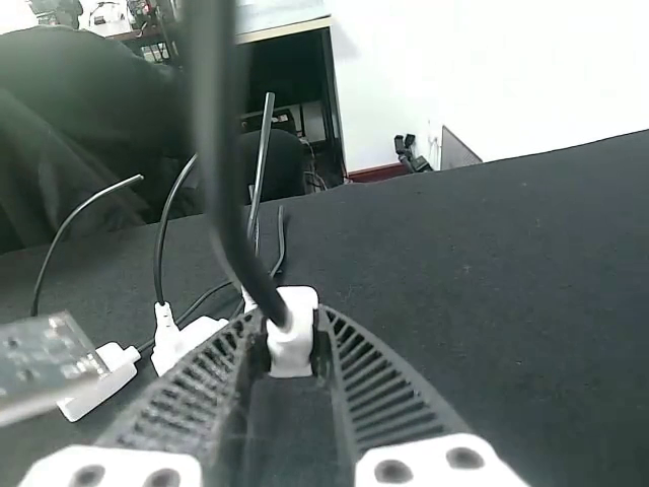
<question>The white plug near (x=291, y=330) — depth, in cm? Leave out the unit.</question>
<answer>11.9</answer>
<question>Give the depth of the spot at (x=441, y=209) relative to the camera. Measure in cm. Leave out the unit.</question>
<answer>39.2</answer>
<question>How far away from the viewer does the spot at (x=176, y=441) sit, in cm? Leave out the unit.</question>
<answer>8.1</answer>
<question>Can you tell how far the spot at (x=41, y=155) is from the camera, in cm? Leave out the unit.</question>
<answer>48.0</answer>
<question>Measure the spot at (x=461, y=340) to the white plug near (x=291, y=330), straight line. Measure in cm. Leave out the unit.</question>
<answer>19.1</answer>
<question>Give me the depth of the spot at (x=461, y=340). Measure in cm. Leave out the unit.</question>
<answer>28.1</answer>
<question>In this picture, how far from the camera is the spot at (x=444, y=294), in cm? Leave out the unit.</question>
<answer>31.2</answer>
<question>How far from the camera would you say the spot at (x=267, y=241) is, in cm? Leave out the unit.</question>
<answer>39.9</answer>
